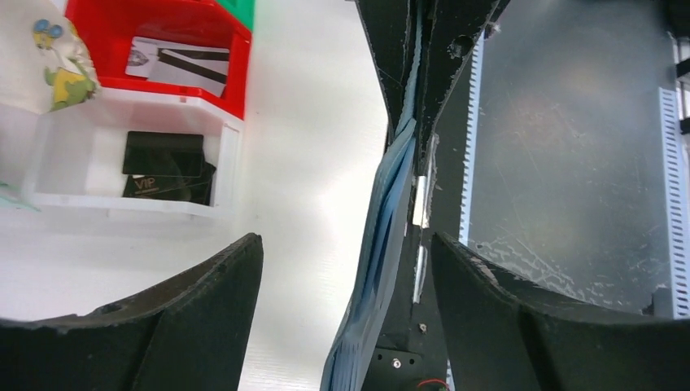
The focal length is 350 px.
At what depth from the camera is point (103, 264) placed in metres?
0.377

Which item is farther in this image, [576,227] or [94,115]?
[576,227]

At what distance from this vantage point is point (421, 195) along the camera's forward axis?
18.51 inches

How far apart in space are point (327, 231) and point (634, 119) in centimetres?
54.8

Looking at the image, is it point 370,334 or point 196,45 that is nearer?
point 370,334

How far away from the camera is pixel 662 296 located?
51.3 cm

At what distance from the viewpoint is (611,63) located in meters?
0.597

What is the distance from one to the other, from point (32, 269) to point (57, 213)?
0.197ft

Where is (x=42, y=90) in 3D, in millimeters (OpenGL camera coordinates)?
(-207, 72, -234)

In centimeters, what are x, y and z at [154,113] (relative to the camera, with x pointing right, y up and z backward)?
(-21.0, 8.8, -37.3)

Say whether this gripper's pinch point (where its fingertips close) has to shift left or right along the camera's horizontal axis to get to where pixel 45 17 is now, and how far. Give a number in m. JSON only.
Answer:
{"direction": "left", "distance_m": 0.215}

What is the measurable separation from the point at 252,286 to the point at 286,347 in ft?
0.992

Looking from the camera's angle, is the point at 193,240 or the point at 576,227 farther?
the point at 576,227

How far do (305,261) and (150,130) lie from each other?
0.783 ft

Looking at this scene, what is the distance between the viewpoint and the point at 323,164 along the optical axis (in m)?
0.455

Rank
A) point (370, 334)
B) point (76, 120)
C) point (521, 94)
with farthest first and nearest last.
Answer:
point (521, 94) > point (76, 120) > point (370, 334)

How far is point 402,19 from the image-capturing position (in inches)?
4.89

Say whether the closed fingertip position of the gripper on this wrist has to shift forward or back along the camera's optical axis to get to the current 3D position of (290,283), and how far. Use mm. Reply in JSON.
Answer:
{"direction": "forward", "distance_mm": 264}

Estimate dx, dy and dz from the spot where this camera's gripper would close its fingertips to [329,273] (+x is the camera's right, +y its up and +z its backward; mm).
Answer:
(-24, -74, -276)

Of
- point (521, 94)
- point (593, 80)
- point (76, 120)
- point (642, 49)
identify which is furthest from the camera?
point (642, 49)

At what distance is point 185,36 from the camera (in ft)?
1.436

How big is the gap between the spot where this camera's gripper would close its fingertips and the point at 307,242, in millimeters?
286

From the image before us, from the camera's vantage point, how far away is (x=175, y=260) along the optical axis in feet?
1.289

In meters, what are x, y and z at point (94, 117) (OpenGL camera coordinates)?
(-0.284, 0.087, -0.387)

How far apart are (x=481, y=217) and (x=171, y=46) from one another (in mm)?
461

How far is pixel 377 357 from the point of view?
16.11 inches

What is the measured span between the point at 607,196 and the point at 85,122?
707 millimetres
